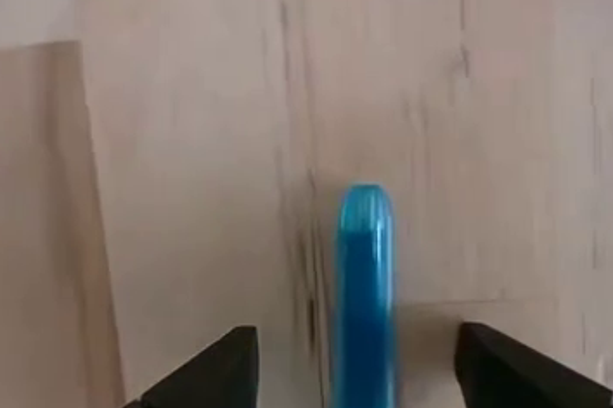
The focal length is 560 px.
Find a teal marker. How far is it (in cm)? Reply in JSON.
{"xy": [362, 337], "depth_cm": 9.6}
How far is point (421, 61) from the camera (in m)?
0.092
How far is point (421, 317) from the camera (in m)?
0.099
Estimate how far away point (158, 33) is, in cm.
9.3
